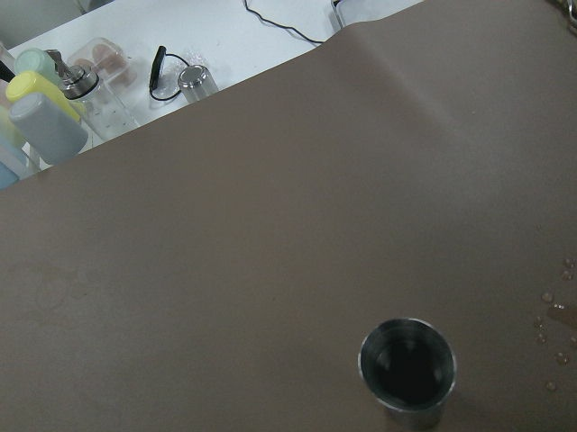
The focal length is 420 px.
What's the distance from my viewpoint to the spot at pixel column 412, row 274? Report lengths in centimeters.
Depth: 35.7cm.
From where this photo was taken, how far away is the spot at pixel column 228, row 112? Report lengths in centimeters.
Maybe 53.3cm.
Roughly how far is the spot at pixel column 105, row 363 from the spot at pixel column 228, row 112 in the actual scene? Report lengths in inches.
Close to 12.5in.
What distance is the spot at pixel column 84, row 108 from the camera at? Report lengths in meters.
Around 0.575m.
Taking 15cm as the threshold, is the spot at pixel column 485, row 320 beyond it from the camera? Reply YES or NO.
YES.
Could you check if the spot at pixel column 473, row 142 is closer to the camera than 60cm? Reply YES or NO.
YES.
